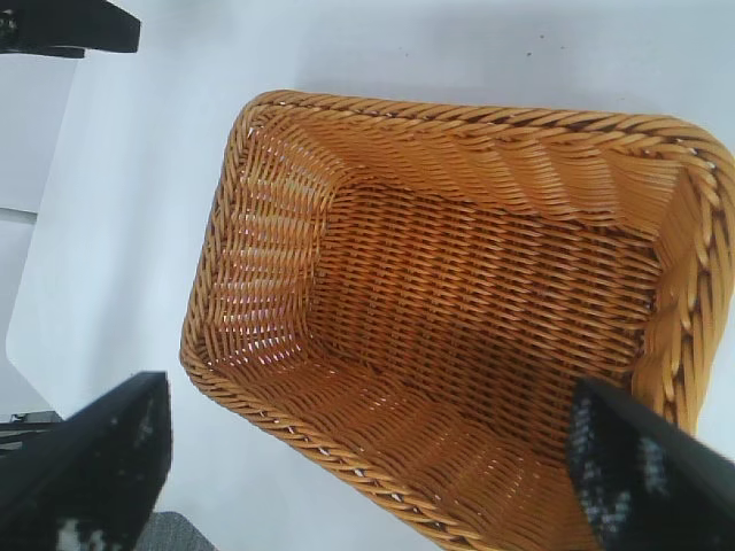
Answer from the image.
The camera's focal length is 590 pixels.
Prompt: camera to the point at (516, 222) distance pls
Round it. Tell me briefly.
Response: About 13 inches.

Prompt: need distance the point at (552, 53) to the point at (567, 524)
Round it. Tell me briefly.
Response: roughly 10 inches

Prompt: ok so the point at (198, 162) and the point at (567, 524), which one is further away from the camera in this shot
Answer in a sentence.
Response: The point at (198, 162) is the farther one.

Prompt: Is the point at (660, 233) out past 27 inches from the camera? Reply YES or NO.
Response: NO

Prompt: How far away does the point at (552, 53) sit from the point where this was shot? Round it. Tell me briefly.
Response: 13 inches from the camera.

